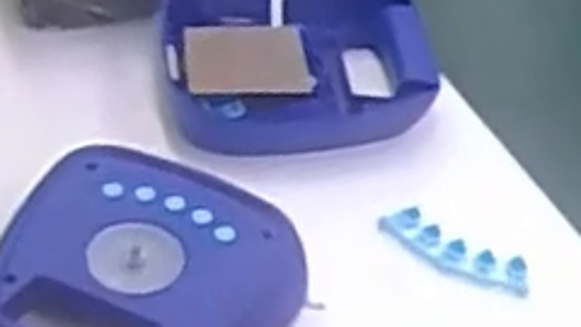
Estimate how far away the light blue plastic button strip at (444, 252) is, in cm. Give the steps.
Edge pixels: (379, 218), (529, 288)
Real size ≈ 9.9 cm
Size in pixels = sqrt((529 - 379)^2 + (288 - 218)^2) = 166 px
Focal length ≈ 1360 px
Depth = focal length * real size / size in pixels = 1360 * 9.9 / 166 = 81.1 cm
